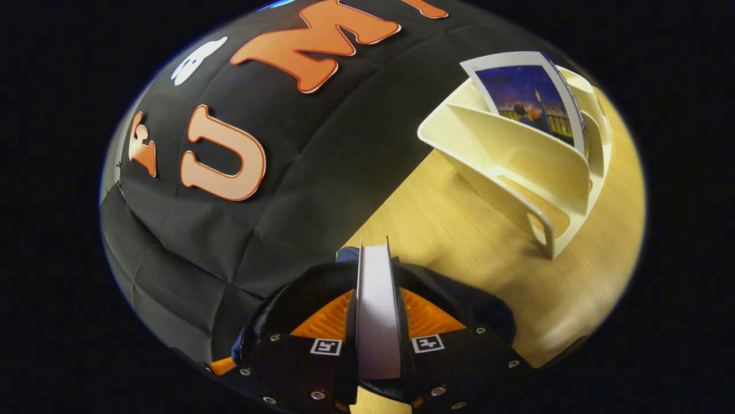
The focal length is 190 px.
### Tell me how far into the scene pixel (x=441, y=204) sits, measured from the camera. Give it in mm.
414 millimetres

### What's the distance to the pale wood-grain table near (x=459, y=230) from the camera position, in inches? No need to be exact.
13 inches

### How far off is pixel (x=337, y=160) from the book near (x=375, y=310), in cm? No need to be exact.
44 centimetres

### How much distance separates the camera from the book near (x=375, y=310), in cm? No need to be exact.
12 centimetres

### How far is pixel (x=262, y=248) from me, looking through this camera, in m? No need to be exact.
0.60 metres

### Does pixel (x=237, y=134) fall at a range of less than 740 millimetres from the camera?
yes

